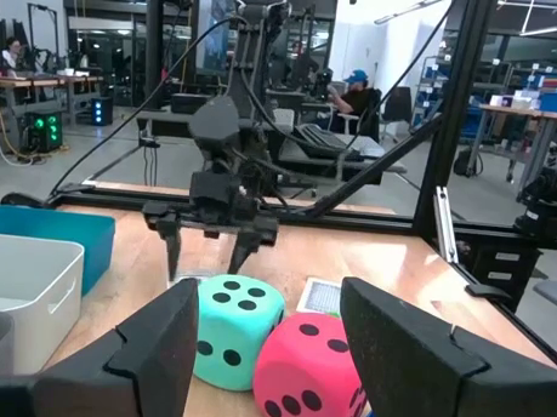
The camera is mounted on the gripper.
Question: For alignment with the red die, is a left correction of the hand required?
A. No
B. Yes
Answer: A

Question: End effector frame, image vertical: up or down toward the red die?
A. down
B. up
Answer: A

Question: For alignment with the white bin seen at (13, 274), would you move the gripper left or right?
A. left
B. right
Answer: A

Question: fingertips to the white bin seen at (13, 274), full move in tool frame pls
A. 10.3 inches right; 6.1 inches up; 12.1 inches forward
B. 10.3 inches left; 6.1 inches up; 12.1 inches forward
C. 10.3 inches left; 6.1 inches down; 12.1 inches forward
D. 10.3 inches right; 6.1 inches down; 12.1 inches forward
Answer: C

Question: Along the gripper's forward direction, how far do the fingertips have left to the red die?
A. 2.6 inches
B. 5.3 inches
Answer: B

